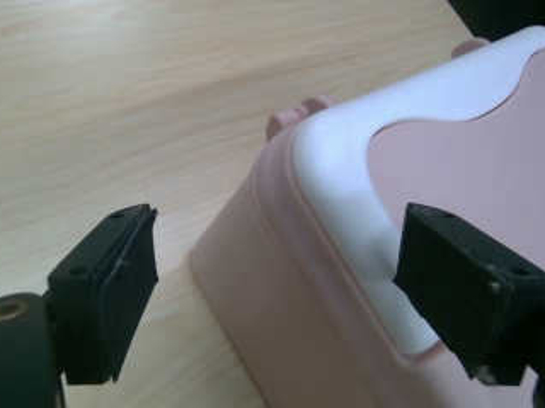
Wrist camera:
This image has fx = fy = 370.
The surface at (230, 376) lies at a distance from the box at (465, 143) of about 18 cm.
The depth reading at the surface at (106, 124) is 25 cm.
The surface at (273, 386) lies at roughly 21 cm from the camera.
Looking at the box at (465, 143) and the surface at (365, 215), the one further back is the box at (465, 143).
